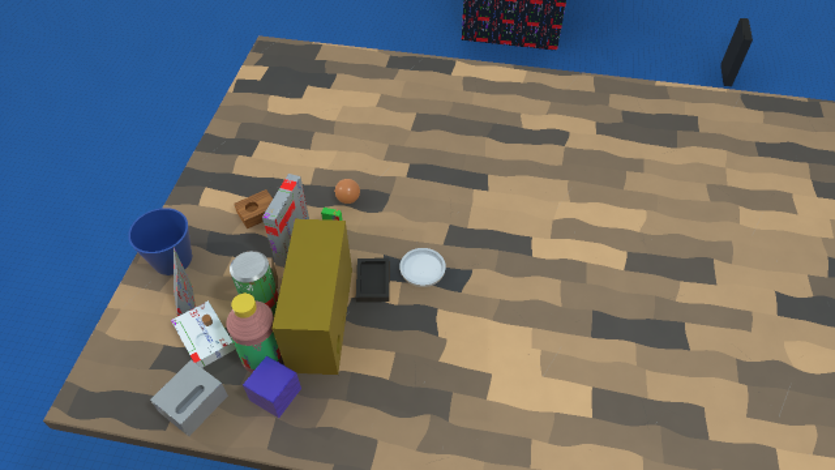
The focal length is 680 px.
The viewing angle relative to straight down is 38°.
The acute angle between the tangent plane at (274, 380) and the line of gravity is 90°.
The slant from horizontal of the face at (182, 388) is 1°.
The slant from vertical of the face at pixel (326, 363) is 0°.
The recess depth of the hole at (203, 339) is 0.5 cm.
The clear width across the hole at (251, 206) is 2.2 cm.
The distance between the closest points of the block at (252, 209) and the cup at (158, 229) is 9.1 cm.
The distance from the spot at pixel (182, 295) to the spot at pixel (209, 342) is 8.2 cm.
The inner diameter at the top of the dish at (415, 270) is 6.5 cm.
